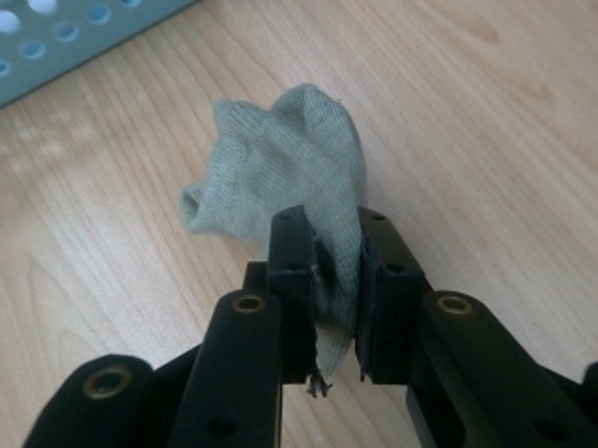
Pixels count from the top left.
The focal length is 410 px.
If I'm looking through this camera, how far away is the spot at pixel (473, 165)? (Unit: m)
0.175m
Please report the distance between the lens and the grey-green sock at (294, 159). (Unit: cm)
9.6cm
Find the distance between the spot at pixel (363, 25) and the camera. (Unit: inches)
7.5in
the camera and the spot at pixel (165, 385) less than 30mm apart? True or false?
false
